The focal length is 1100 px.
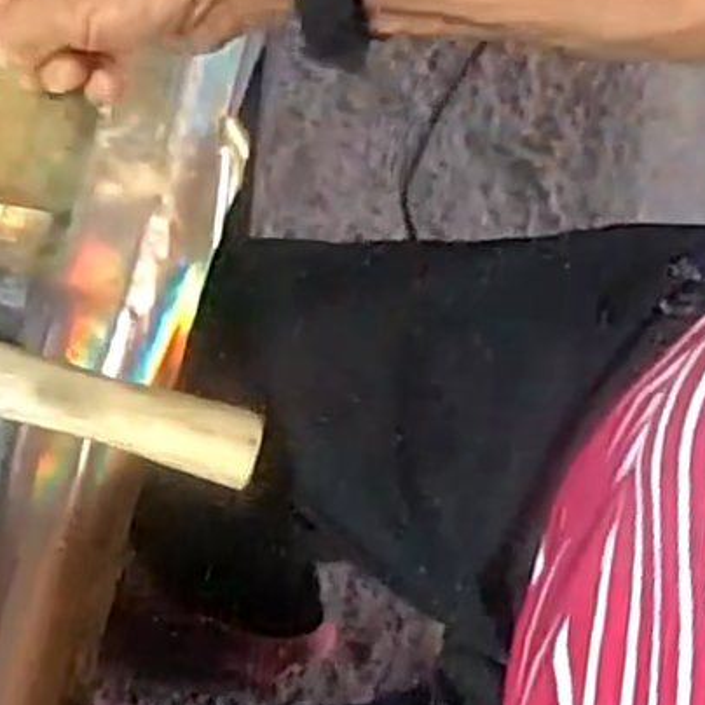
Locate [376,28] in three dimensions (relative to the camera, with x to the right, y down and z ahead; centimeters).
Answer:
(0.6, -11.3, 41.6)

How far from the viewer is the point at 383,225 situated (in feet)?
3.651

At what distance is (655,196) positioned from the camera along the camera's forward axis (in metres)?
1.135

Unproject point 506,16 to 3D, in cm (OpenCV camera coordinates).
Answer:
(4.8, -10.8, 39.0)

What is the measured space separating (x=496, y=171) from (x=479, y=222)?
0.175 ft

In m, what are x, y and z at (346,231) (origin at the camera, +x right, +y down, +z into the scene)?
(-0.010, -0.114, 1.098)

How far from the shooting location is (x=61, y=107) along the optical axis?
1.487ft

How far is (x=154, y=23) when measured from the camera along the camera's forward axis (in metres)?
0.401

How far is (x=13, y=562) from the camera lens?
1.395 feet

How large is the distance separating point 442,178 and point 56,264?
0.718 metres

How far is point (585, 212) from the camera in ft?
3.733

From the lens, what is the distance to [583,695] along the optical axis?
320mm

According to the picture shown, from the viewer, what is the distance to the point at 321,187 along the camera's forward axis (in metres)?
1.089

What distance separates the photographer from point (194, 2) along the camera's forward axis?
1.307ft
